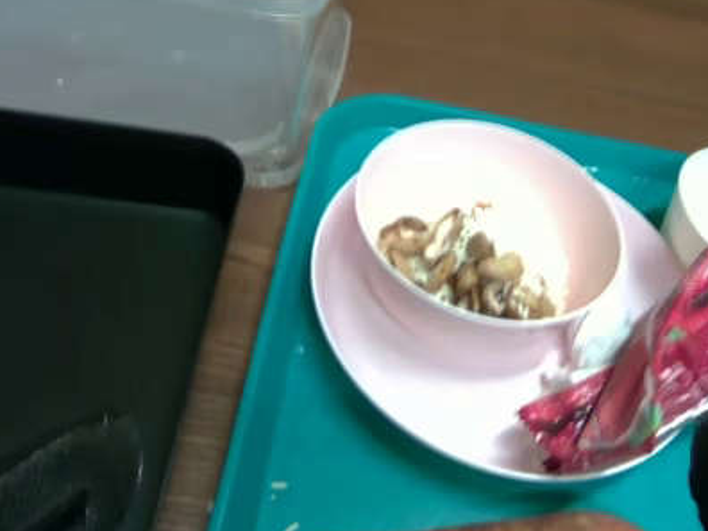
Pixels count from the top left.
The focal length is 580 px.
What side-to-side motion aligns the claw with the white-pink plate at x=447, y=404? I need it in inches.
right: 0.5 in
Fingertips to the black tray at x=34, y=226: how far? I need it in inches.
about 9.4 in
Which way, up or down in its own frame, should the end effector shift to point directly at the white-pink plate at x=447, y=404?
down
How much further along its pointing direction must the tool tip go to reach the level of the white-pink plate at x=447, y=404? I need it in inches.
about 4.2 in
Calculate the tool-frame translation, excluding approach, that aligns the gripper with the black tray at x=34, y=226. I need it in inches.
left: 6.8 in, down: 1.6 in
